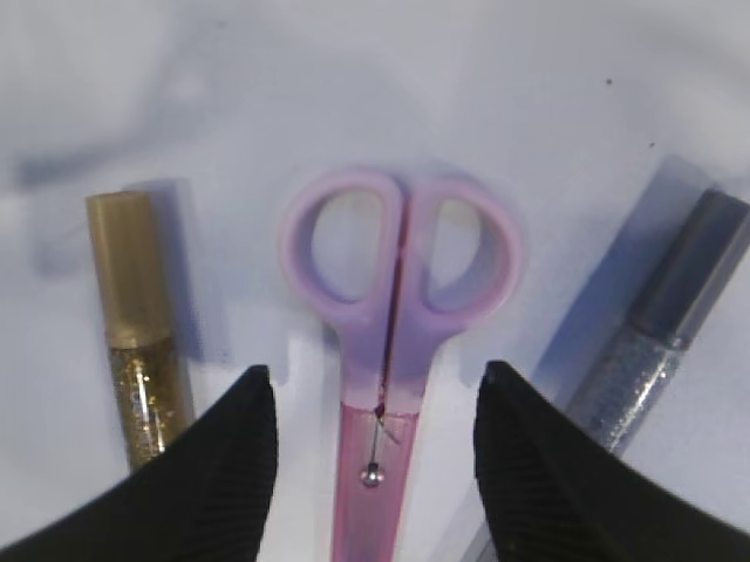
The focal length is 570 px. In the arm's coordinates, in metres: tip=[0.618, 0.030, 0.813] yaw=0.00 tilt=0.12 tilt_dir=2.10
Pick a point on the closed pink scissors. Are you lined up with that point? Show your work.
Closed pink scissors: pixel (397, 307)
Where the gripper would land: (374, 351)
Gap right in the picture ≈ 0.005 m
Gap up in the picture ≈ 0.010 m
Picture right, in the arm's axes = (cos(yaw), sin(yaw)) = (cos(0.00), sin(0.00)) = (1.000, 0.000)
Picture up, in the arm's axes = (-sin(yaw), cos(yaw)) = (0.000, 1.000)
Move = gap right * picture right + gap up * picture up = 0.005 * (1.000, 0.000) + 0.010 * (0.000, 1.000) = (0.005, 0.010) m
New position = tip + move = (0.618, 0.030) + (0.005, 0.010) = (0.623, 0.040) m
Distance to move = sqrt(0.005^2 + 0.010^2) = 0.011 m
Lined up (within 0.02 m)? 0.011 < 0.02, so yes
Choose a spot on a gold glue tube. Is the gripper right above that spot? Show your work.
Gold glue tube: pixel (138, 335)
Where the gripper would land: (374, 351)
Gap right in the picture ≈ -0.051 m
Gap up in the picture ≈ 0.007 m
Picture right, in the arm's axes = (cos(yaw), sin(yaw)) = (cos(0.00), sin(0.00)) = (1.000, 0.000)
Picture up, in the arm's axes = (-sin(yaw), cos(yaw)) = (0.000, 1.000)
Move = gap right * picture right + gap up * picture up = -0.051 * (1.000, 0.000) + 0.007 * (0.000, 1.000) = (-0.051, 0.007) m
New position = tip + move = (0.618, 0.030) + (-0.051, 0.007) = (0.567, 0.037) m
Distance to move = sqrt((-0.051)^2 + 0.007^2) = 0.051 m
Lined up (within 0.02 m)? 0.051 >= 0.02, so no
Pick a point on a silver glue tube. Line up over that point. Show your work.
Silver glue tube: pixel (666, 317)
Where the gripper would land: (374, 351)
Gap right in the picture ≈ 0.061 m
Gap up in the picture ≈ 0.013 m
Picture right, in the arm's axes = (cos(yaw), sin(yaw)) = (cos(0.00), sin(0.00)) = (1.000, 0.000)
Picture up, in the arm's axes = (-sin(yaw), cos(yaw)) = (0.000, 1.000)
Move = gap right * picture right + gap up * picture up = 0.061 * (1.000, 0.000) + 0.013 * (0.000, 1.000) = (0.061, 0.013) m
New position = tip + move = (0.618, 0.030) + (0.061, 0.013) = (0.679, 0.043) m
Distance to move = sqrt(0.061^2 + 0.013^2) = 0.062 m
Lined up to begin with (within 0.02 m)? 0.062 >= 0.02, so no
